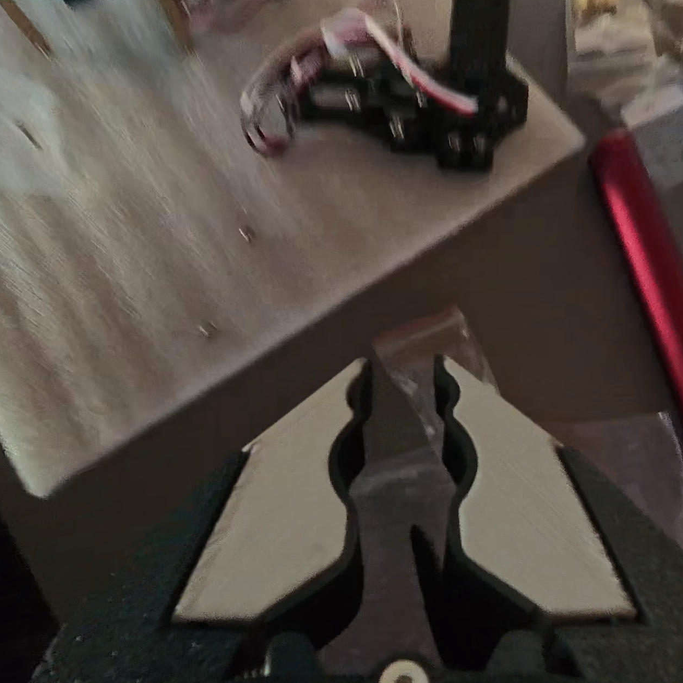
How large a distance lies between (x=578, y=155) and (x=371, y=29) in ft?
0.344

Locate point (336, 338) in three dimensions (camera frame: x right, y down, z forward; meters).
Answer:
(0.001, 0.001, 0.193)

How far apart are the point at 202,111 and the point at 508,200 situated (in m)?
0.150

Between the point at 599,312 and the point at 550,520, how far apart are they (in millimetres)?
139

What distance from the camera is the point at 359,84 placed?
217 millimetres

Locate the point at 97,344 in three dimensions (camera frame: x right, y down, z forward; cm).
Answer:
(-9.9, 0.5, 20.7)

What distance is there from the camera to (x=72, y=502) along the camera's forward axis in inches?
7.38

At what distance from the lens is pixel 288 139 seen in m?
0.220

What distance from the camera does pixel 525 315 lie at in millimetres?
183

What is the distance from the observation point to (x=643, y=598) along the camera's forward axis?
5.3cm

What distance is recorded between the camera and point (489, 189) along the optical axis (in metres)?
0.203

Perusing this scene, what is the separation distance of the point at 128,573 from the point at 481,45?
0.606 ft

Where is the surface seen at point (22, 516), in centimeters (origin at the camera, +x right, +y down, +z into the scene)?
(-12.4, 7.2, 18.9)

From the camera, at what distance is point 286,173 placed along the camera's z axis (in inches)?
8.73

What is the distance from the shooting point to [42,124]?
0.251 meters

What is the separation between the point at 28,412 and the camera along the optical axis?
0.662 ft
